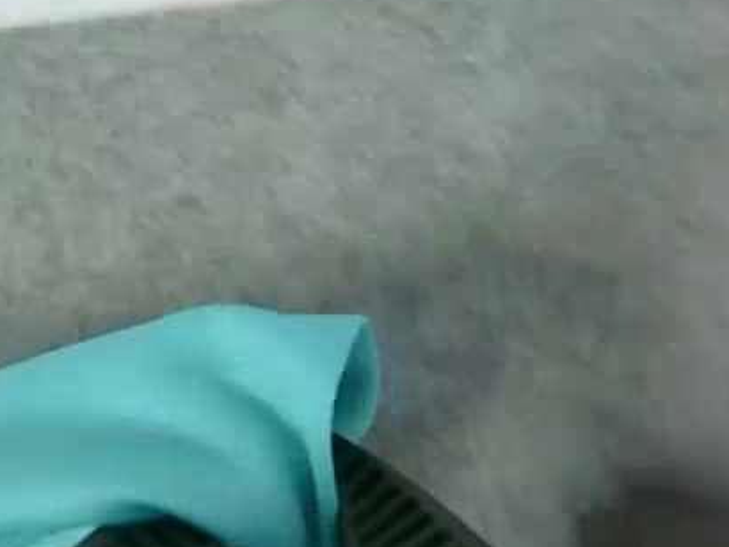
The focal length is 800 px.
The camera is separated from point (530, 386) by 30cm.
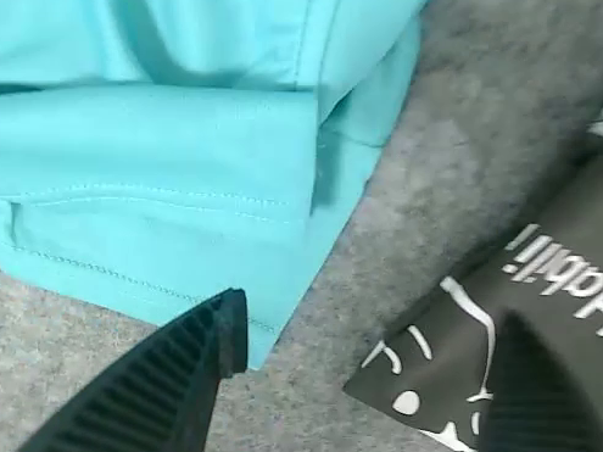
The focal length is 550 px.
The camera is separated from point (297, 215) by 20cm.
